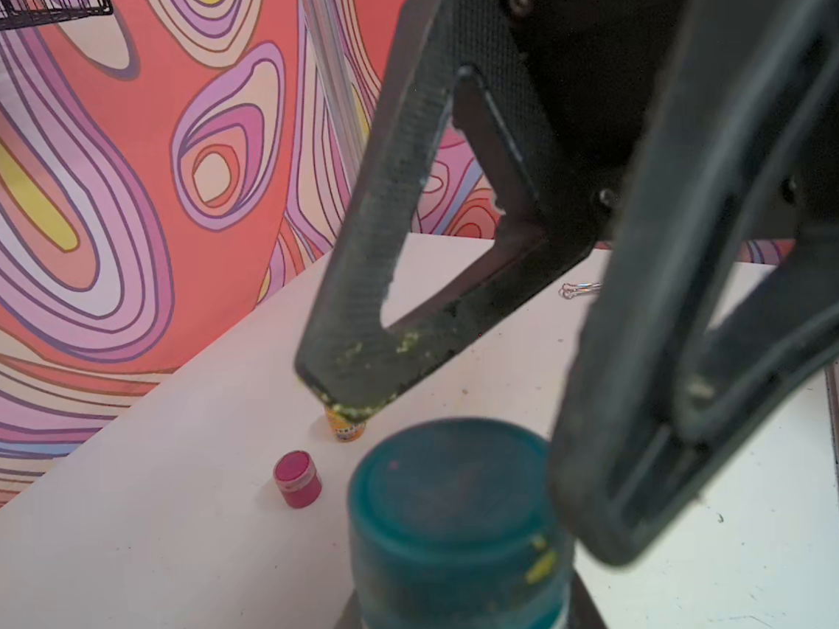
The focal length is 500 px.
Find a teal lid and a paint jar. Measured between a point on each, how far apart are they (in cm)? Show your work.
Teal lid: at (451, 485), depth ≈ 7.2 cm
Paint jar: at (458, 593), depth ≈ 6.0 cm
Difference across the image ≈ 0.9 cm
Depth difference = 7.2 - 6.0 = 1.2 cm
Distance = √(difference across the image² + depth difference²) = √(0.9² + 1.2²) = 1.5 cm
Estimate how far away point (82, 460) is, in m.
0.52
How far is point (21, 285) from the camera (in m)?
0.50
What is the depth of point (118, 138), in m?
0.57
